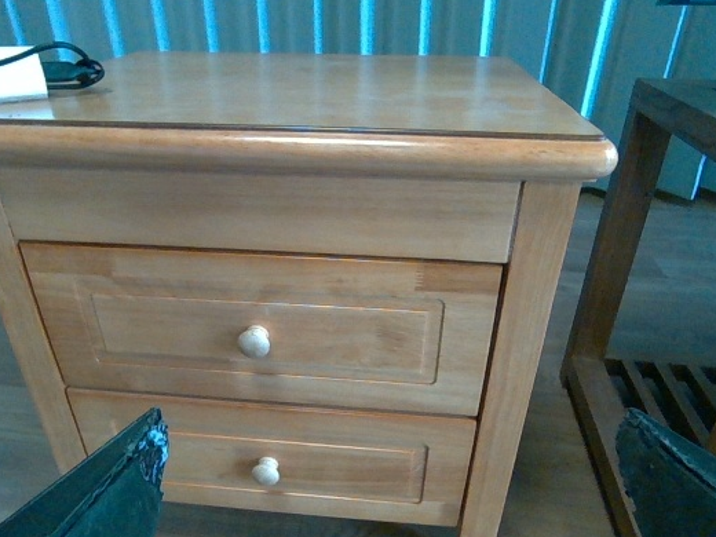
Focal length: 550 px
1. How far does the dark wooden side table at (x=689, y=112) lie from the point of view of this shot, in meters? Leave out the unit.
0.569
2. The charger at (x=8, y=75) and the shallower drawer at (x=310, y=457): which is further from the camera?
shallower drawer
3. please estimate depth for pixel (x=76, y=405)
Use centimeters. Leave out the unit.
49.9
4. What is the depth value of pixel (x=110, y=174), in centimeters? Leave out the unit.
38.2
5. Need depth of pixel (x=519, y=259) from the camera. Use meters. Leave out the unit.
0.393
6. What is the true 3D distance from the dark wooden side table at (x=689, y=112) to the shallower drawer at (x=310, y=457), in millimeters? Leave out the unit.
510
